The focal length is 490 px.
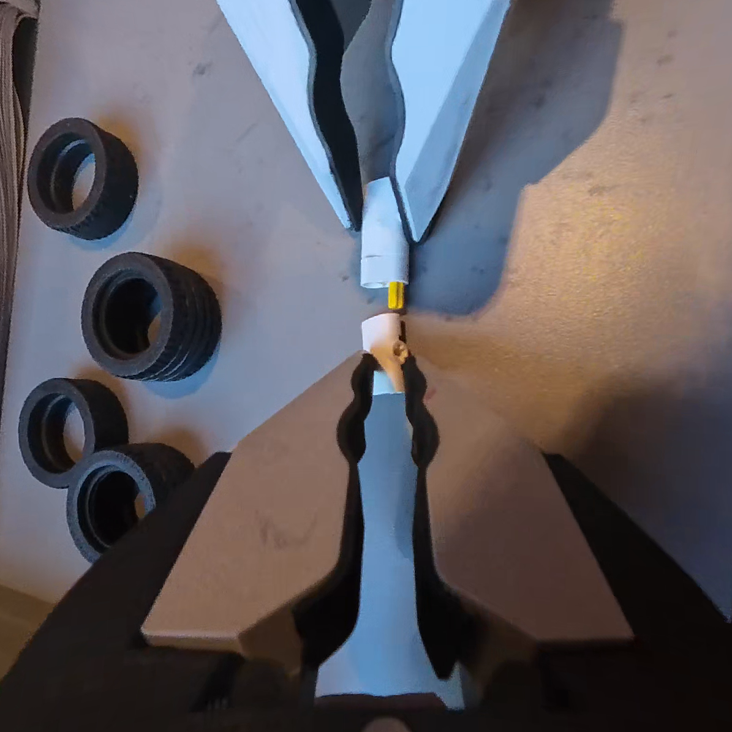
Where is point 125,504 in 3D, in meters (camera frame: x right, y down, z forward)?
(-0.092, 0.055, 0.191)

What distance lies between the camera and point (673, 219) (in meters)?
0.13

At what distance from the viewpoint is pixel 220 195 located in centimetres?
18.9

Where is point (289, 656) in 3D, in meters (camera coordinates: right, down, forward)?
(-0.011, 0.041, 0.066)

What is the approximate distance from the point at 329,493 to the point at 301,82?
0.334 ft

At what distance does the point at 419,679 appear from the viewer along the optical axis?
14.6 centimetres

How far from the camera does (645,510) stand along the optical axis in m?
0.13

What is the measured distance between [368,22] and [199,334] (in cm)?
11.5

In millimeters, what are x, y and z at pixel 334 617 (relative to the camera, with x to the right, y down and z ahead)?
(-4, 37, 69)

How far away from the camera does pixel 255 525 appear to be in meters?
0.08

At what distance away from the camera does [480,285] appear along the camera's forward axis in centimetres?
14.9

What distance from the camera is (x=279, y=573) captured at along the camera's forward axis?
0.231 ft

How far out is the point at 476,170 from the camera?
0.15 metres

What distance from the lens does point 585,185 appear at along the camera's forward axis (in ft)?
0.46
